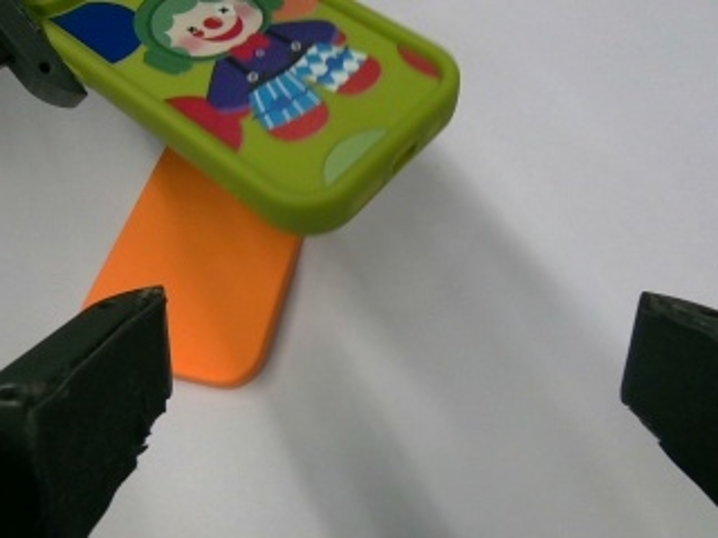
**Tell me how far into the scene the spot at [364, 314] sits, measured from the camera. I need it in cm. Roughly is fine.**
21 cm.

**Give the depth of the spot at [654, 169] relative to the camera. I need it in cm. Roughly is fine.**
25 cm.

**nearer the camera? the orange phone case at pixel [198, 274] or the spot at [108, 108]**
The orange phone case at pixel [198, 274].

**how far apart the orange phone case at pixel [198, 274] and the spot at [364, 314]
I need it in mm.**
71 mm.

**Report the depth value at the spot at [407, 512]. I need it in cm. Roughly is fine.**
17 cm.

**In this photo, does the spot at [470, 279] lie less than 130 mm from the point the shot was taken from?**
No.

